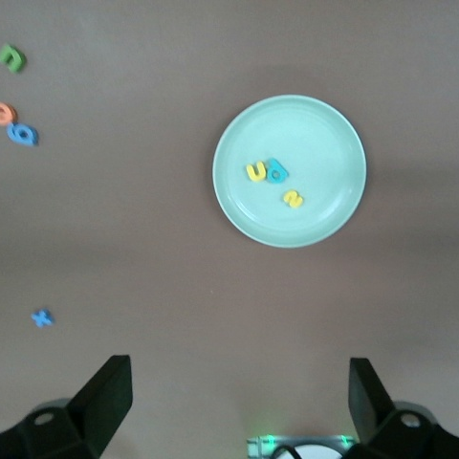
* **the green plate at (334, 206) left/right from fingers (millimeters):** right: 105
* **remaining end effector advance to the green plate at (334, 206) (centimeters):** 35.2
